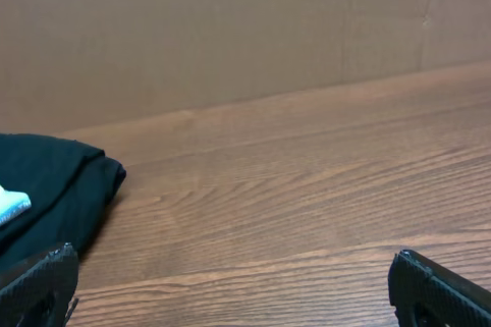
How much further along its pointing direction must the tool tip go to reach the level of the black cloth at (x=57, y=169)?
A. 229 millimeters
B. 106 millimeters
A. 229 millimeters

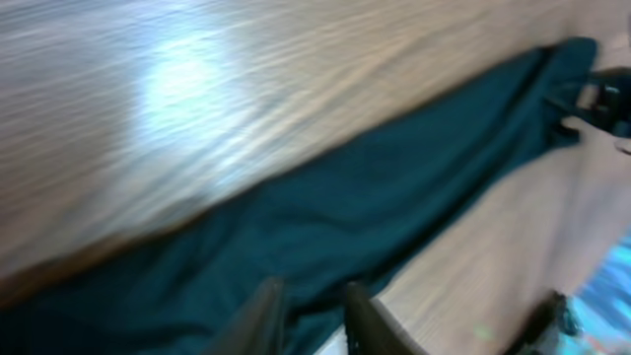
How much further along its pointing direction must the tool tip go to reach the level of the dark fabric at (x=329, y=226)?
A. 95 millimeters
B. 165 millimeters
B. 165 millimeters

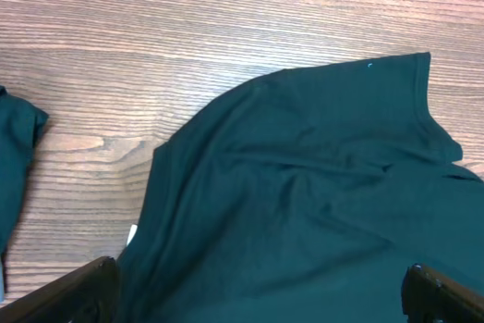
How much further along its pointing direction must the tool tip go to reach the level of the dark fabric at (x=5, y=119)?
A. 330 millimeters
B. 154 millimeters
B. 154 millimeters

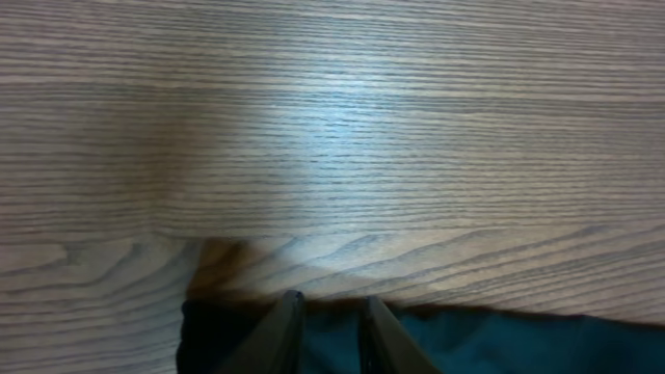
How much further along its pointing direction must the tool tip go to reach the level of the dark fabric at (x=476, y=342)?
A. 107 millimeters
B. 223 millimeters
A. 107 millimeters

